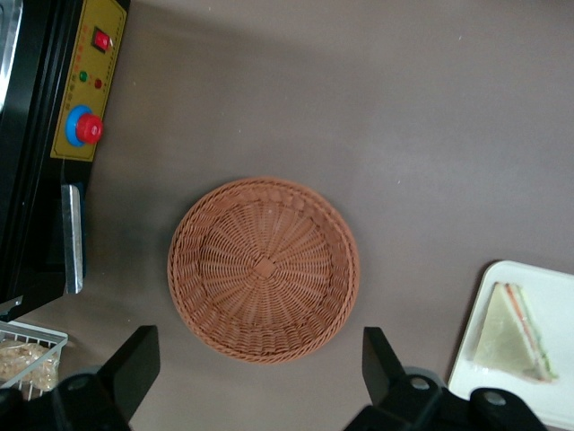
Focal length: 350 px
(1) What distance separates the empty basket seen at 262,268 from the camera?
[A] 98.4 centimetres [B] 57.2 centimetres [C] 33.3 centimetres
Solution: [B] 57.2 centimetres
(2) Find the distance between the sandwich seen at 514,332 and the camera.
[A] 58.3 centimetres [B] 248.2 centimetres [C] 28.3 centimetres [D] 120.3 centimetres
Solution: [A] 58.3 centimetres
(3) Of point 158,207 and point 140,347, which has the smaller depth?
[A] point 140,347 [B] point 158,207
Solution: [A] point 140,347
(4) Say the depth of point 437,277.
[A] 21.8 centimetres [B] 35.6 centimetres [C] 13.4 centimetres [D] 58.0 centimetres
Solution: [D] 58.0 centimetres
